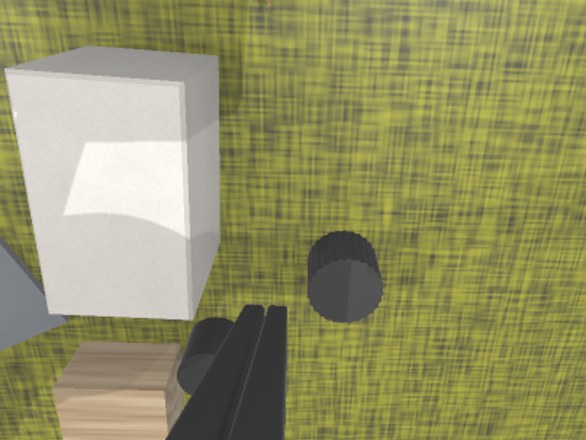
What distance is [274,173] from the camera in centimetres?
16.9

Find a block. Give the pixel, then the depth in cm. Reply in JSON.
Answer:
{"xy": [121, 177], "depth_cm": 12.1}

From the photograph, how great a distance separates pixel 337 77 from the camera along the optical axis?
0.504 feet

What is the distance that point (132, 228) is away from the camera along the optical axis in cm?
12.7

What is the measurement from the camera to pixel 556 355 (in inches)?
7.93

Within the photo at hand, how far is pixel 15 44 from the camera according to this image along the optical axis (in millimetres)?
153

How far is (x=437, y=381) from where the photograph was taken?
20.9 centimetres

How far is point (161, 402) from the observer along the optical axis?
184 mm

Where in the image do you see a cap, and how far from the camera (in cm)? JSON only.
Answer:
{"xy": [344, 278], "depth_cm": 16.3}

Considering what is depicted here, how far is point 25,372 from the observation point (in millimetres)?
212
